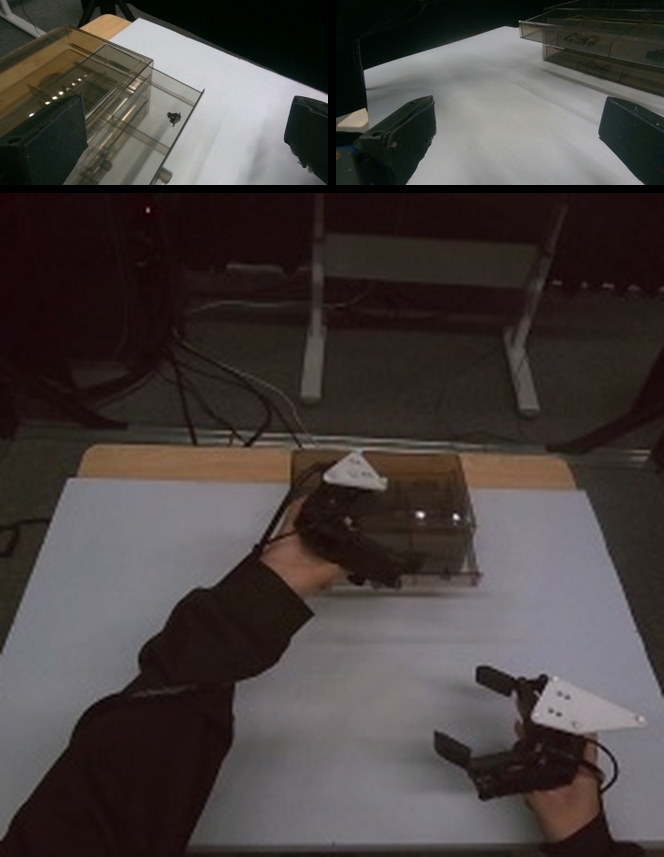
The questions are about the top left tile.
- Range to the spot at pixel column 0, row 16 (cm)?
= 142.9
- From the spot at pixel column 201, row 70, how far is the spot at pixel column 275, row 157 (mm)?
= 195
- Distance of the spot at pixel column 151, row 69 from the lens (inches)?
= 9.3
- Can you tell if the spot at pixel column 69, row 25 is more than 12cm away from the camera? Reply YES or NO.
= YES.
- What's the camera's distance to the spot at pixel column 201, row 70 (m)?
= 0.396
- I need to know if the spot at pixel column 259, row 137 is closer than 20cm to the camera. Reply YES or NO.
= NO.
